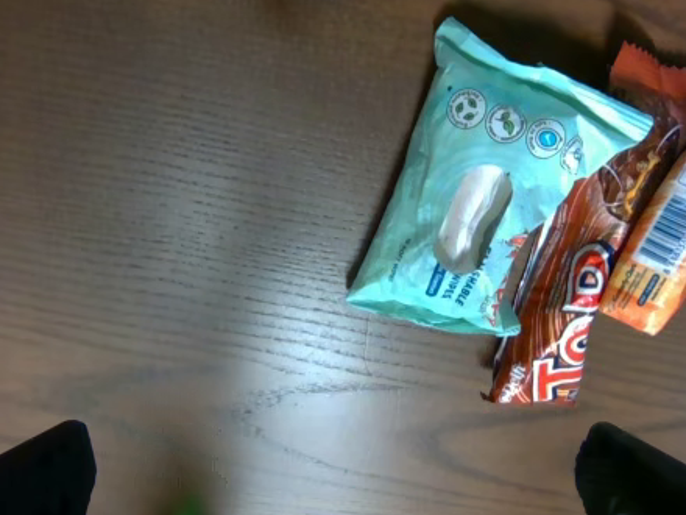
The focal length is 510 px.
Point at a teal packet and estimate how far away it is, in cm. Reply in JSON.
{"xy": [479, 183], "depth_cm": 18.8}
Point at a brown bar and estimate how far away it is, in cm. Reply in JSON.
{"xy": [565, 308], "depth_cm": 22.1}
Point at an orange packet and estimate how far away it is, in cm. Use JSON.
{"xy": [682, 230], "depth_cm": 20.4}
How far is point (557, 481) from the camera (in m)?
0.32
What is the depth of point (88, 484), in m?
0.09
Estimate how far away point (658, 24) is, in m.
0.20
